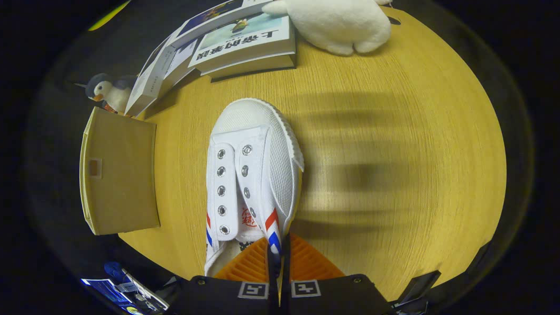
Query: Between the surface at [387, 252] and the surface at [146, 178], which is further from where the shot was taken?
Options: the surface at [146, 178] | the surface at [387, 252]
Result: the surface at [146, 178]
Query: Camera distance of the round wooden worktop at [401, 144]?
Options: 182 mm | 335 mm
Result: 182 mm
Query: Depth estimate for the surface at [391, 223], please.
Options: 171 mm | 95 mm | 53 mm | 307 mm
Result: 171 mm
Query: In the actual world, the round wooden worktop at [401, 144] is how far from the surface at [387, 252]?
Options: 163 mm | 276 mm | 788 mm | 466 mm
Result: 163 mm
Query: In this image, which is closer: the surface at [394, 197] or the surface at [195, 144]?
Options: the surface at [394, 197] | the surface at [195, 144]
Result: the surface at [394, 197]
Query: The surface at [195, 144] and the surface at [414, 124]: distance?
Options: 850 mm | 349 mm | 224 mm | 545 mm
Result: 349 mm
